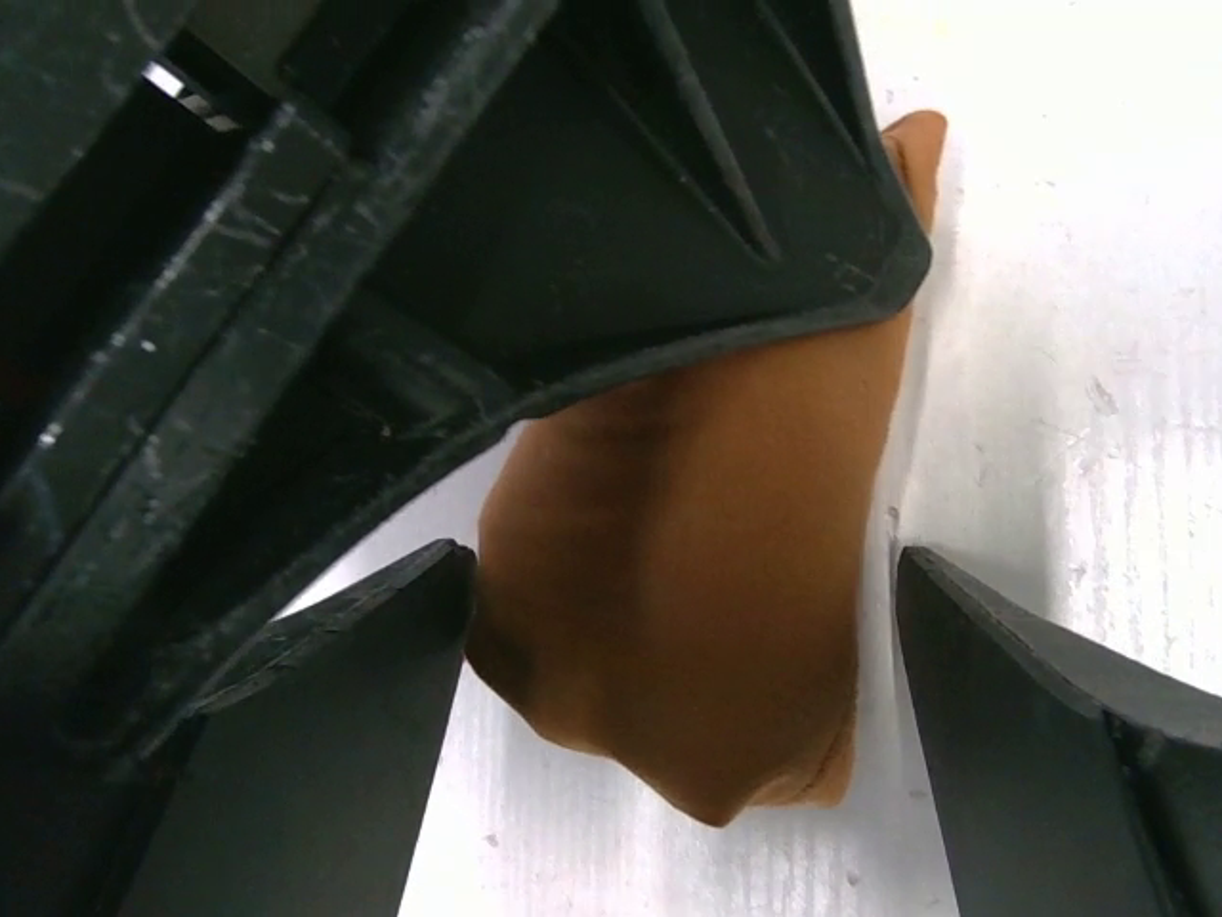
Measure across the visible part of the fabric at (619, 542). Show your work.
Physical size ≈ 6.2 cm
Endpoints: (479, 524), (858, 573)
Size in the image = sqrt((858 - 479)^2 + (573 - 524)^2) = 382 px
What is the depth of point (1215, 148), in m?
0.141
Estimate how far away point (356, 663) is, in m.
0.102
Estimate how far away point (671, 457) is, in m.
0.116
